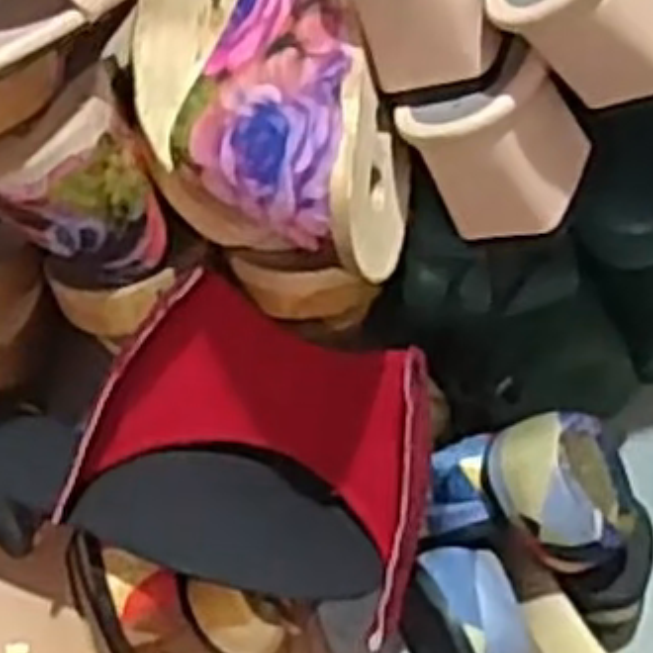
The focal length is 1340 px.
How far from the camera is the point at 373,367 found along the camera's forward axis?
0.56m

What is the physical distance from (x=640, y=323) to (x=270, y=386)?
193mm

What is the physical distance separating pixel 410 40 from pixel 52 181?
0.14 meters

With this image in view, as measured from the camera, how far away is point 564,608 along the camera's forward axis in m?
0.56

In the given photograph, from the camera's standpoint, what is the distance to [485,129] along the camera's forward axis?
47.5 centimetres

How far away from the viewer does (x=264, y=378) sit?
22.26 inches

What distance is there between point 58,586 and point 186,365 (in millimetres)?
115

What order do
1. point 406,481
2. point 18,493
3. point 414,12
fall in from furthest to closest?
point 18,493 > point 406,481 > point 414,12

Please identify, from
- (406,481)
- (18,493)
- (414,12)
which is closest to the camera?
(414,12)

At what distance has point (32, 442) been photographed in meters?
0.59

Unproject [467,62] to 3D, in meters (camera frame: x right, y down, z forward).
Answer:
(0.051, -0.095, 0.479)

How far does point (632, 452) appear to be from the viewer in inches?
25.61

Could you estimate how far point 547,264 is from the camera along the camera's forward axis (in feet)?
1.90

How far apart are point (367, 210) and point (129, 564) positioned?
185mm

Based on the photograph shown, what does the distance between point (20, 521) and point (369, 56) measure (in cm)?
24.4

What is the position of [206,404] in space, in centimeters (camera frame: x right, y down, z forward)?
(-5.0, 3.3, 56.7)

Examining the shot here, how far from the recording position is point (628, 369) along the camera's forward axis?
0.62 m

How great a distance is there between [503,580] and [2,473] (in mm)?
216

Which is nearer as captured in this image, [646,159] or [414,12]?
[414,12]

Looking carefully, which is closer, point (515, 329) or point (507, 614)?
point (507, 614)

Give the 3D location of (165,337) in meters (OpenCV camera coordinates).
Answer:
(-0.068, 0.004, 0.563)

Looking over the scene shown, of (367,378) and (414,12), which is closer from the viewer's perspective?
(414,12)

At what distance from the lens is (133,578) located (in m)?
0.55
